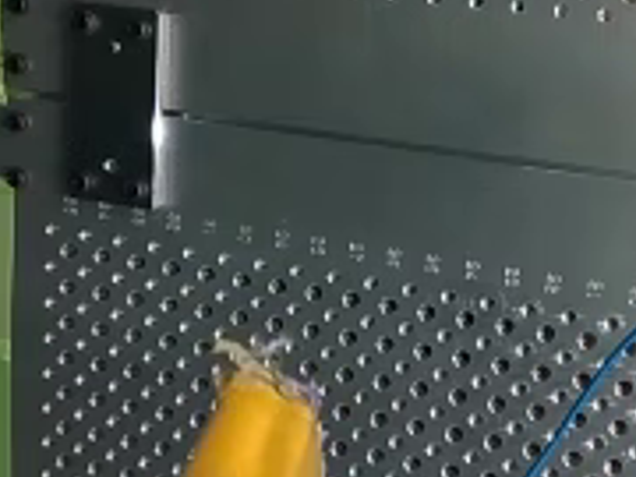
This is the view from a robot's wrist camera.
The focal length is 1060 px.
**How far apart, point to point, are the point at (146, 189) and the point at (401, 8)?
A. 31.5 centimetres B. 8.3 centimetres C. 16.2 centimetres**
C

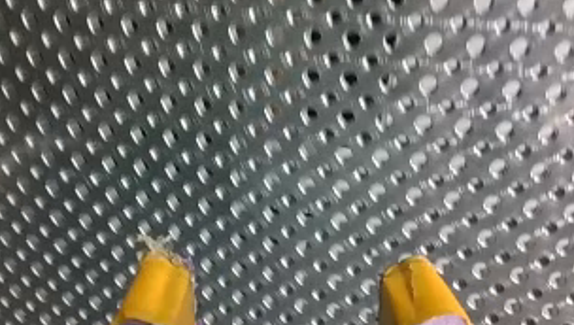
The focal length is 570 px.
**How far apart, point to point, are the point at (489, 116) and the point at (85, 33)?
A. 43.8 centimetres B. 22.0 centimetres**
B

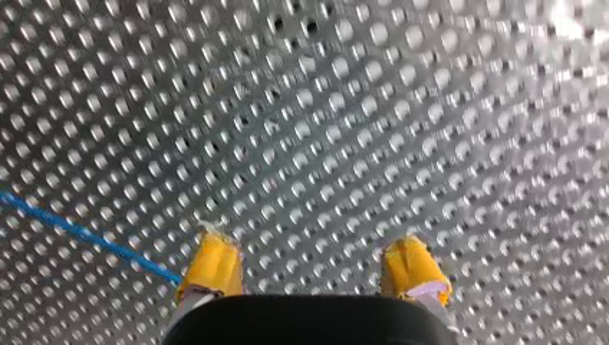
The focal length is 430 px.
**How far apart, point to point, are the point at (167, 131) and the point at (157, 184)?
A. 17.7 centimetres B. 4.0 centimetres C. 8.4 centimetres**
B

